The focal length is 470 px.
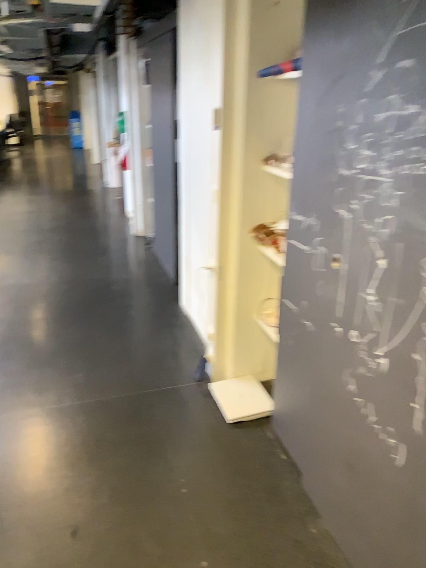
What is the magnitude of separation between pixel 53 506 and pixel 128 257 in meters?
3.11

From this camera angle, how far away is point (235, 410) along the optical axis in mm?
2463

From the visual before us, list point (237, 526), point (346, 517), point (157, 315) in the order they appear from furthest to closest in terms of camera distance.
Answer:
point (157, 315)
point (237, 526)
point (346, 517)

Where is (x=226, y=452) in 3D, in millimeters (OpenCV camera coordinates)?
(67, 823, 2215)

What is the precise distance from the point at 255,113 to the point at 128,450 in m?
1.70

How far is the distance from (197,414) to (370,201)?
1.55m

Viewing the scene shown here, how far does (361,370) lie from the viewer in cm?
150

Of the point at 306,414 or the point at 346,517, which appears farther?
the point at 306,414

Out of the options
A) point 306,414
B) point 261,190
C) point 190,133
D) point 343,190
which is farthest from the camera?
point 190,133

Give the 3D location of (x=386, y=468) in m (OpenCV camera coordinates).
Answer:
(0.53, 0.58, 1.42)

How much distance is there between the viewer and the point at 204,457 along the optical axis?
2182 mm

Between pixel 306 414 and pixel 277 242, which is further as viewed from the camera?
pixel 277 242

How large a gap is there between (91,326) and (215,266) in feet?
4.20

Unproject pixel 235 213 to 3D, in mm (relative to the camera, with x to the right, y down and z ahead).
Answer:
(117, -328, 2381)

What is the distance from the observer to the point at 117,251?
497cm

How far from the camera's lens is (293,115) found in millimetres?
2268

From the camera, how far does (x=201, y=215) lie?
2.97 m

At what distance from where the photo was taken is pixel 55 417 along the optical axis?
7.97 feet

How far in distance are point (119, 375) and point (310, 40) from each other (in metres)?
2.03

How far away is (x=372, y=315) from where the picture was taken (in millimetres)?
1423

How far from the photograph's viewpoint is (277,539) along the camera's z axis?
1.78 metres

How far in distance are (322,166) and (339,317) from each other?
1.78ft

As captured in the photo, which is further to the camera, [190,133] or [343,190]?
[190,133]
